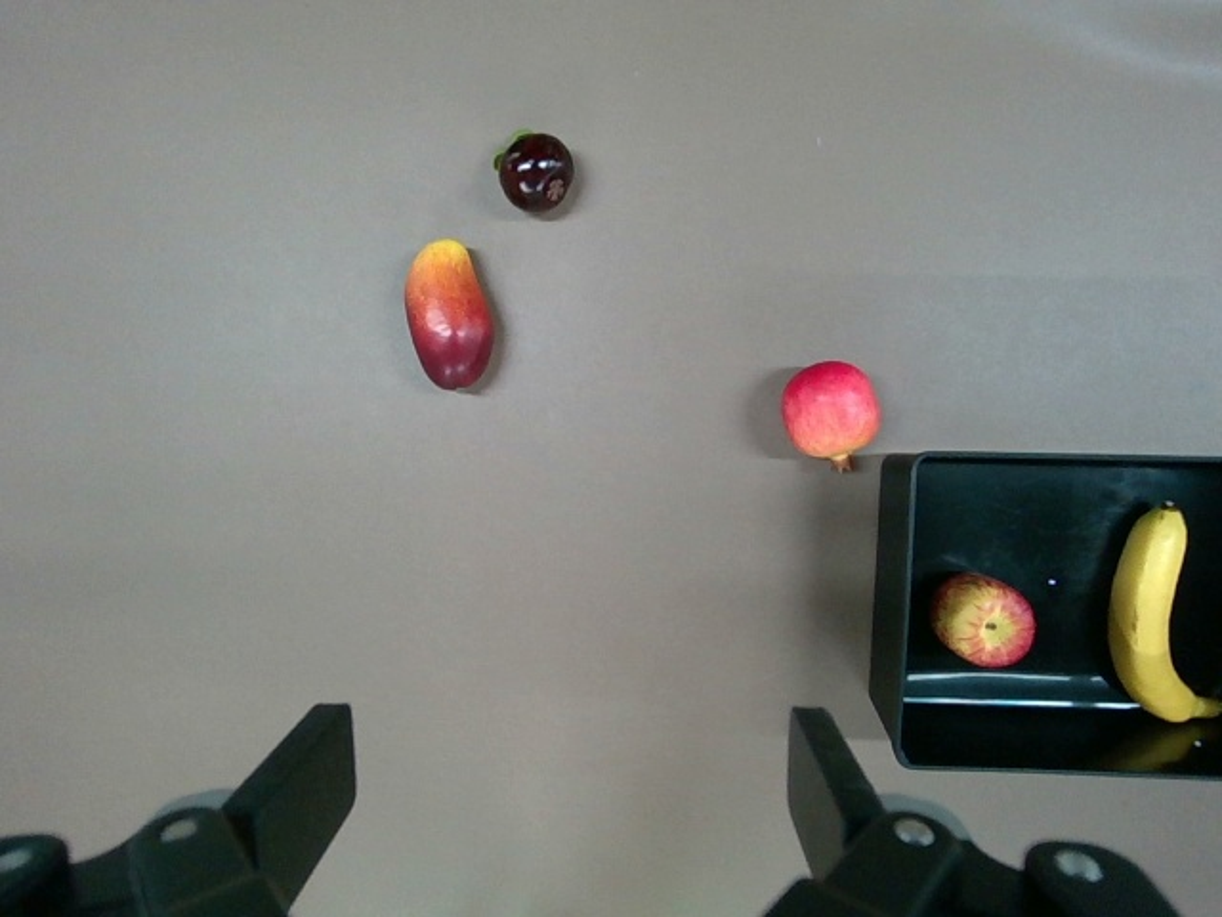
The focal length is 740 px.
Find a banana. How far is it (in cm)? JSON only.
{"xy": [1152, 558], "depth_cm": 59.3}
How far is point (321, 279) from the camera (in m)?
0.644
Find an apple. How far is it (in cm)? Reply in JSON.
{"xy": [982, 616], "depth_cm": 57.6}
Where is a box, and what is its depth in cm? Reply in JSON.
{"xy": [1041, 524], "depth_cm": 63.3}
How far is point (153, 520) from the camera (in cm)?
67.2
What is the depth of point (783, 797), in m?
0.671
